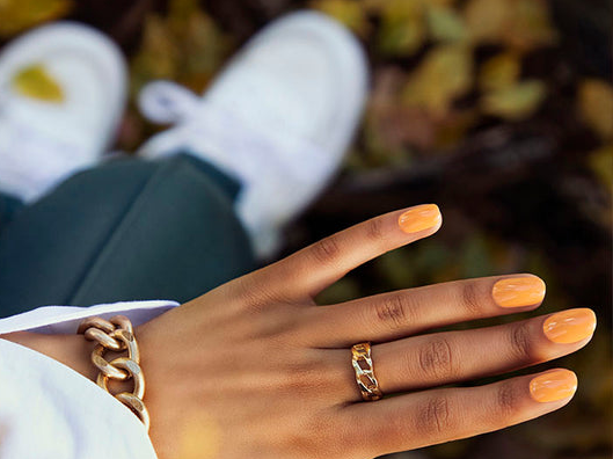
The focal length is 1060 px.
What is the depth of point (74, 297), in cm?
47.3
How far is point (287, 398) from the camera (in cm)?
42.2
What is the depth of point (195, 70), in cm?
75.4
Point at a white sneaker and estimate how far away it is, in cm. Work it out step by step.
Location: (270, 117)
Endpoints: (217, 166), (354, 36)
Size in the image = √((354 - 217)² + (166 - 36)²) = 189 px
Real size ≈ 11.8 cm
Depth = focal length · real size / size in the image = 1060 · 11.8 / 189 = 66.2 cm
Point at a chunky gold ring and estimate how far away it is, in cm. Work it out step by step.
Location: (365, 371)
Endpoints: (359, 343), (372, 399)
Size in the image = √((372 - 359)² + (399 - 343)²) = 57 px
Real size ≈ 2.2 cm
Depth = focal length · real size / size in the image = 1060 · 2.2 / 57 = 40.9 cm
